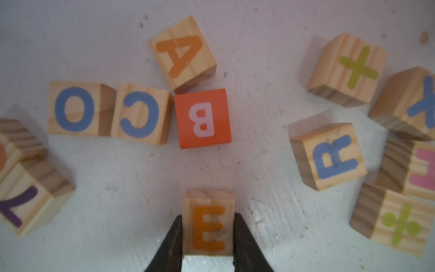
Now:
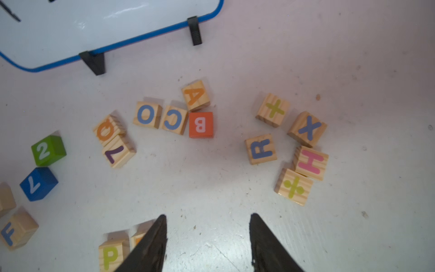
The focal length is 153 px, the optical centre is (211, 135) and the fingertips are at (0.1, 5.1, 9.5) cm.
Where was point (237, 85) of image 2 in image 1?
[266, 26]
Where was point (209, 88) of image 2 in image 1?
[210, 37]
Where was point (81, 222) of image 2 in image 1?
out of view
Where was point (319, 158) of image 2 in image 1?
out of view
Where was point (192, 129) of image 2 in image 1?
[185, 132]
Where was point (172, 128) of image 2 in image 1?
[140, 134]
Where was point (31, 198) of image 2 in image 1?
out of view
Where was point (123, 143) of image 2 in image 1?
[34, 180]
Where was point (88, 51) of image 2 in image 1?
out of view
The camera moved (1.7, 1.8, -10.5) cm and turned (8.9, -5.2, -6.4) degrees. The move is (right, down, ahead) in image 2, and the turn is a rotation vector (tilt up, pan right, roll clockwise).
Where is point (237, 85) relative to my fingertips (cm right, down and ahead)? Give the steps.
Same point in image 1: (266, 26)
Lens distortion: small
Corrected for the turn = (266, 26) rotated by (-8.9, 5.2, 6.4) degrees = (287, 62)
Parallax in x = 287 - 237 = 50 px
Pixels from centre = 287 - 211 = 76 px
Depth = (focal length * move right - pixels from centre * move ahead) / parallax = (153 * 1.7 - 76 * (-10.5)) / 50 = (260.1 - (-798)) / 50 = 1058.1 / 50 = 21.2 cm
Right of the camera ~ 3.7 cm
Down from the camera ~ -6.5 cm
From the fingertips = (right, down, depth) - fingertips = (3.7, -6.5, 21.2) - (0.1, 5.1, 9.5) = (3.6, -11.6, 11.7) cm
Would the fingertips close on that exact spot? no
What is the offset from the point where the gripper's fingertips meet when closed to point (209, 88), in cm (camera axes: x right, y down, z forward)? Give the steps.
Same point in image 1: (210, 37)
Lens distortion: small
Corrected for the turn = (210, 37) rotated by (-8.9, 5.2, 6.4) degrees = (232, 68)
Parallax in x = 232 - 209 = 23 px
Pixels from centre = 232 - 211 = 21 px
Depth = (focal length * move right - pixels from centre * move ahead) / parallax = (153 * 1.7 - 21 * (-10.5)) / 23 = (260.1 - (-220.5)) / 23 = 480.6 / 23 = 20.9 cm
Right of the camera ~ -0.3 cm
Down from the camera ~ -6.0 cm
From the fingertips = (right, down, depth) - fingertips = (-0.3, -6.0, 20.9) - (0.1, 5.1, 9.5) = (-0.4, -11.1, 11.4) cm
Would the fingertips close on that exact spot? no
